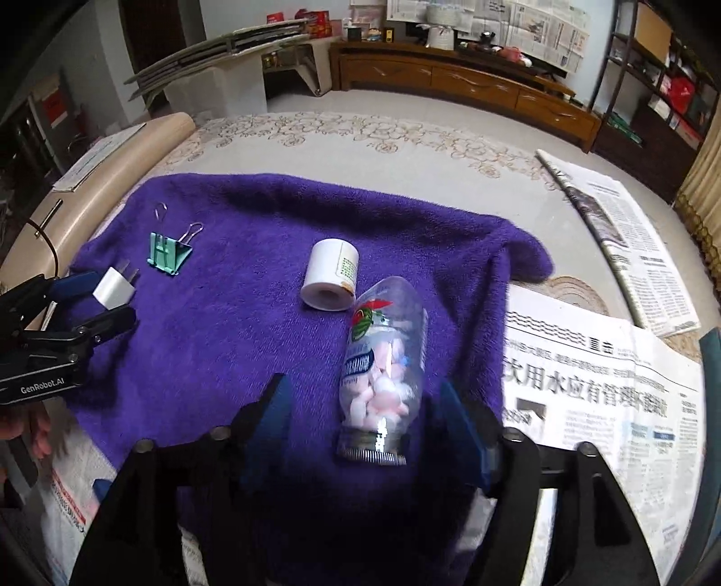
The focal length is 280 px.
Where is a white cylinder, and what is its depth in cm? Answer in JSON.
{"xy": [329, 286], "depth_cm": 14.0}
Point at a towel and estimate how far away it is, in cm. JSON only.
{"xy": [231, 322], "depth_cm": 15.6}
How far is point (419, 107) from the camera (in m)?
1.307
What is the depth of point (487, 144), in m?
0.280
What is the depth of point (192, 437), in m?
0.121
